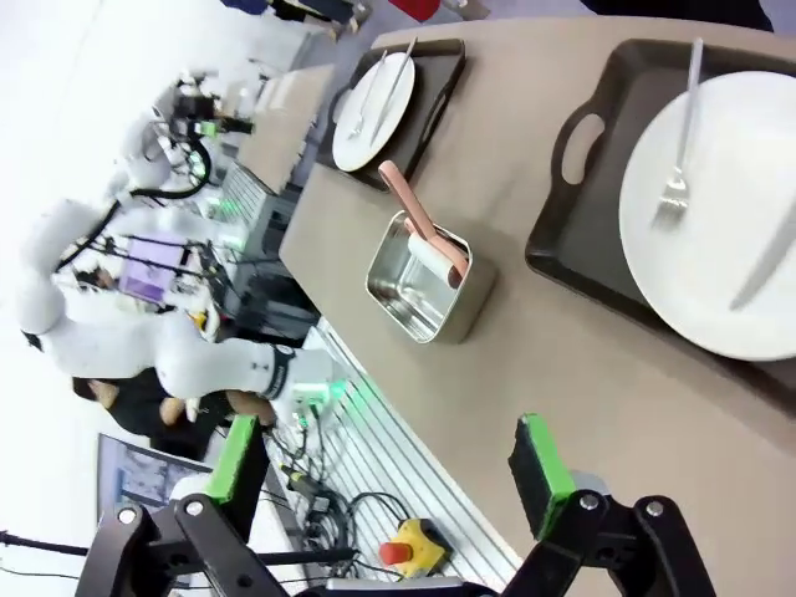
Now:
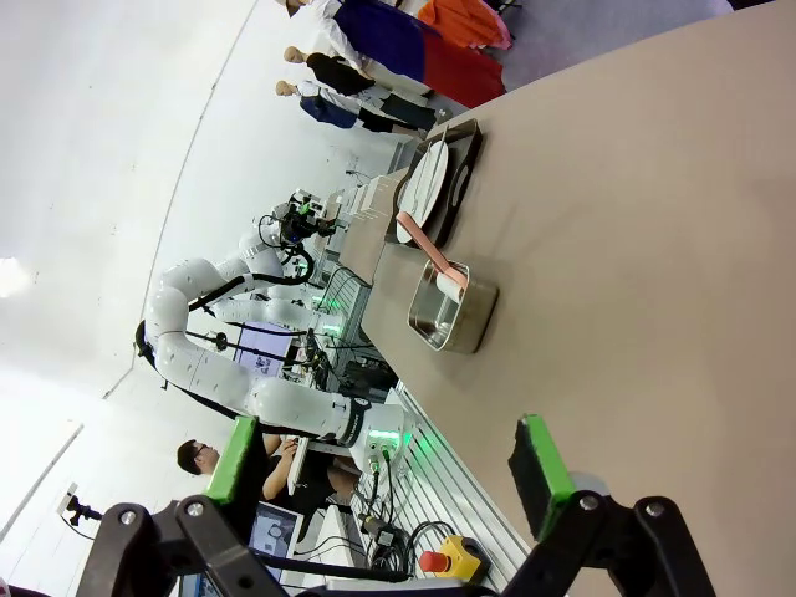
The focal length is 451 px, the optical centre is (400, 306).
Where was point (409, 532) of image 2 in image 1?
[347, 498]
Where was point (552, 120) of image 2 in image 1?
[582, 70]
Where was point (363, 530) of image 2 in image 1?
[290, 487]
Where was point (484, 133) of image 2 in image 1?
[469, 58]
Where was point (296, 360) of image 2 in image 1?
[190, 269]
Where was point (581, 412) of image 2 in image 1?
[620, 457]
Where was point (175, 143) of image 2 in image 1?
[71, 31]
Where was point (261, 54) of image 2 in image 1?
out of view
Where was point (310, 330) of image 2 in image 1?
[208, 242]
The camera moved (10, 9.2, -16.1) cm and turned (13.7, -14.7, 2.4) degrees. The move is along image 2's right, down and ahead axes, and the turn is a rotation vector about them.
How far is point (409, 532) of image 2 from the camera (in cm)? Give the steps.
In image 1: (347, 498)
Lens distortion: too large to triangulate
Depth ≈ 92.7 cm
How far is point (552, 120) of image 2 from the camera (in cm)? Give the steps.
In image 1: (582, 70)
Lens distortion: too large to triangulate
Depth ≈ 60.9 cm
